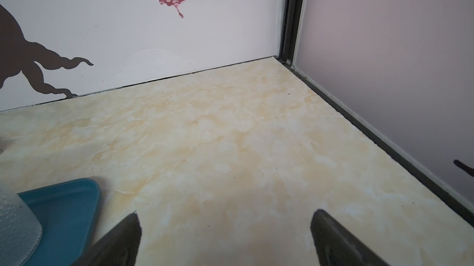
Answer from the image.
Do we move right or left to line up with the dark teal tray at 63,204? left
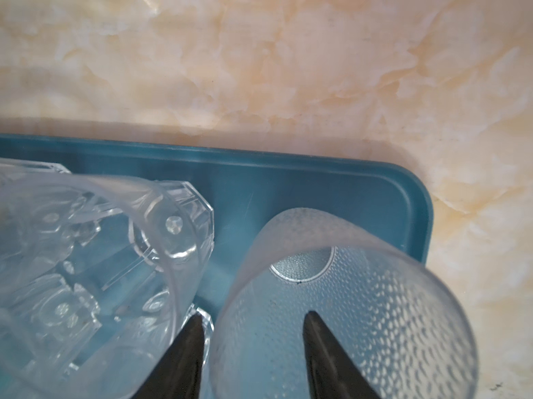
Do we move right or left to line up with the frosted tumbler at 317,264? right
